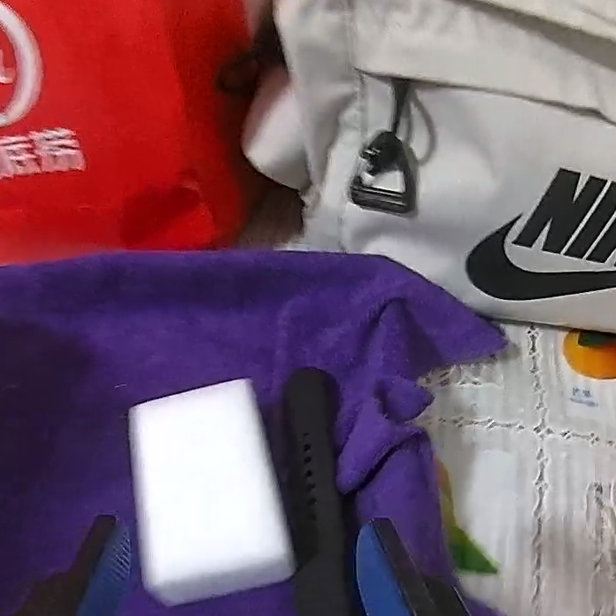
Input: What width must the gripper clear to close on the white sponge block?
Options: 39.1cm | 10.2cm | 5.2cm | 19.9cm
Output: 5.2cm
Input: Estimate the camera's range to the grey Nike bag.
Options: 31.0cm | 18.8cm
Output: 18.8cm
